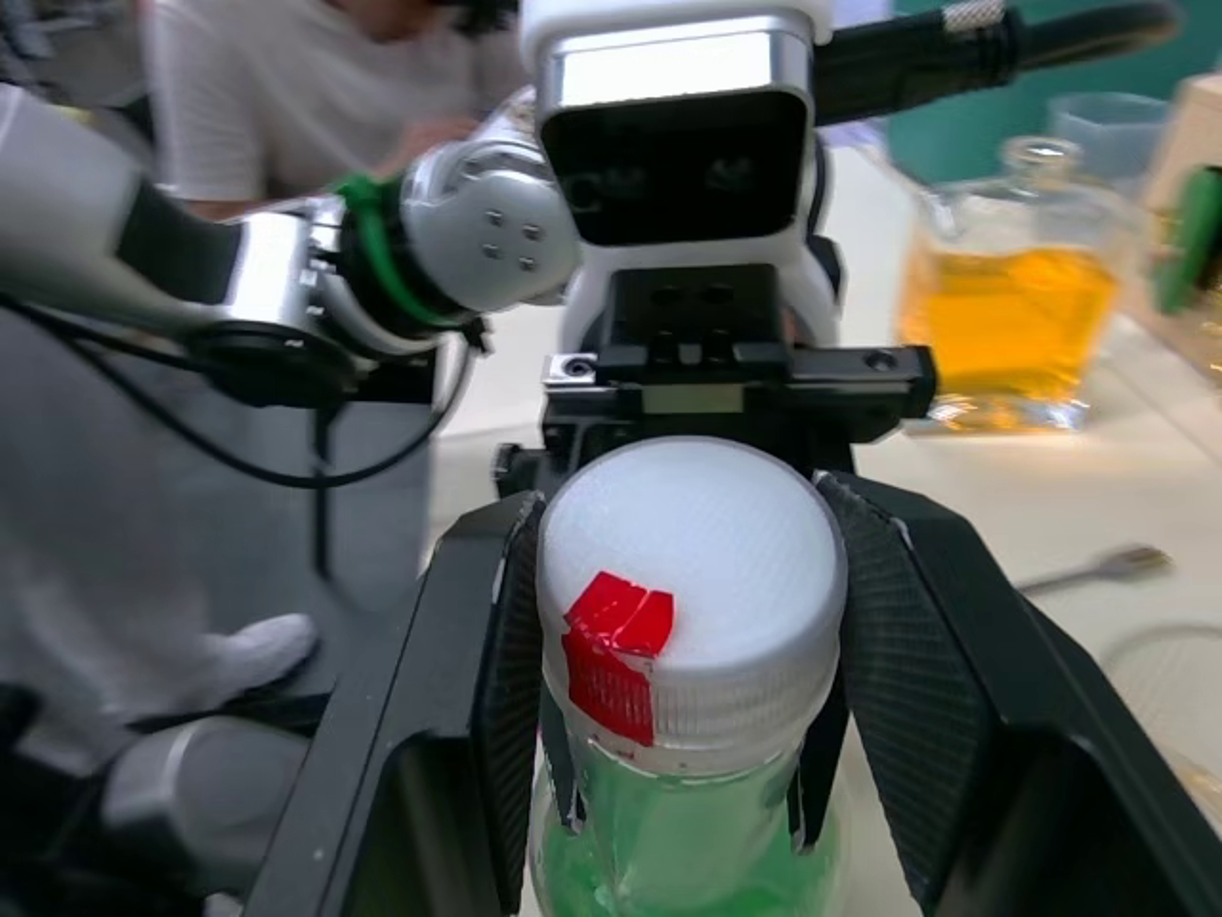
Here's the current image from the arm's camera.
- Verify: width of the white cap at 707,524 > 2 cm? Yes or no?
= Yes.
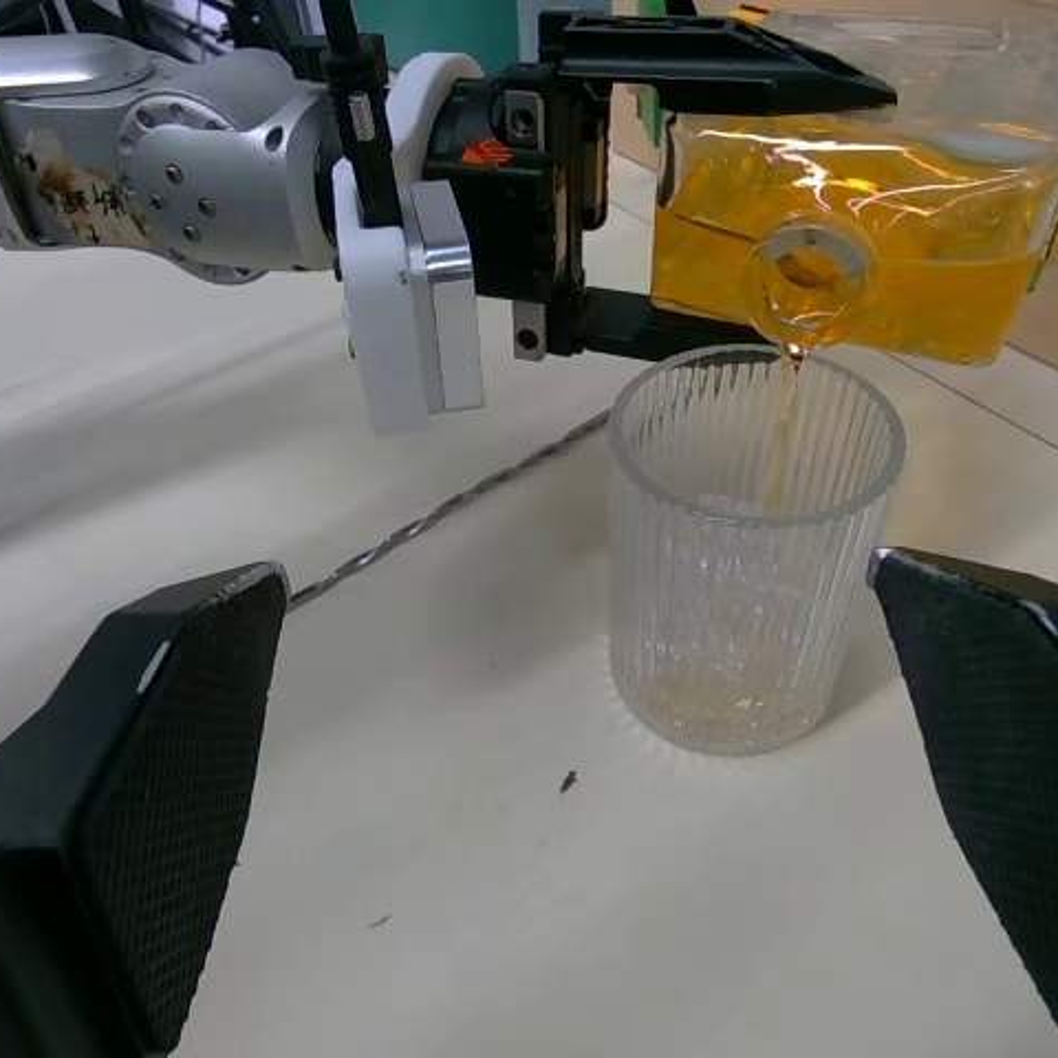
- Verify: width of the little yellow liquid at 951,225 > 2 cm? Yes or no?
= Yes.
